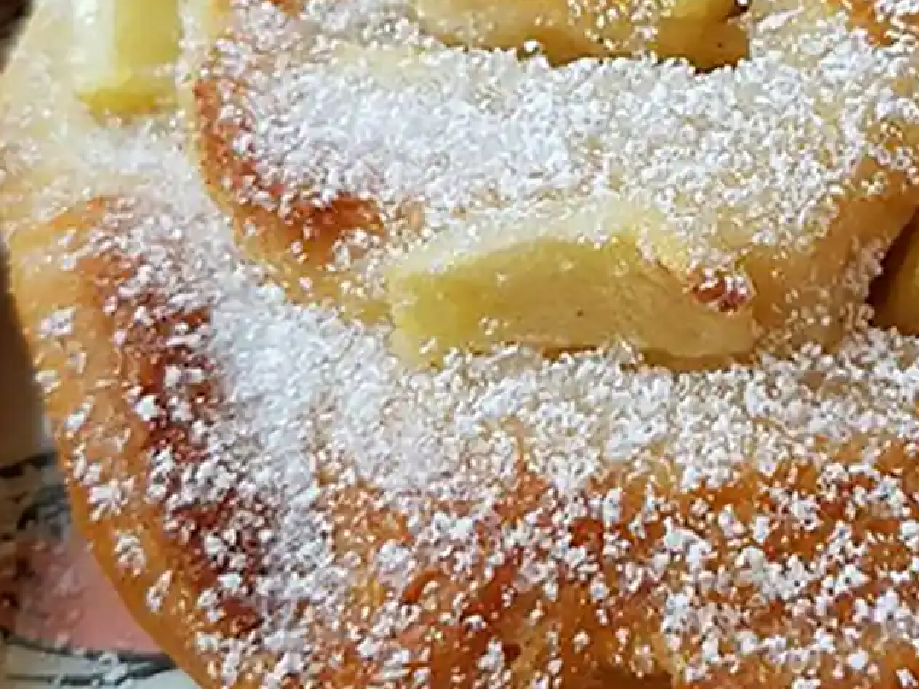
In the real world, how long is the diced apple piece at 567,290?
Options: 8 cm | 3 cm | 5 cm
3 cm
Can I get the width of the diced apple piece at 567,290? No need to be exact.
1 cm
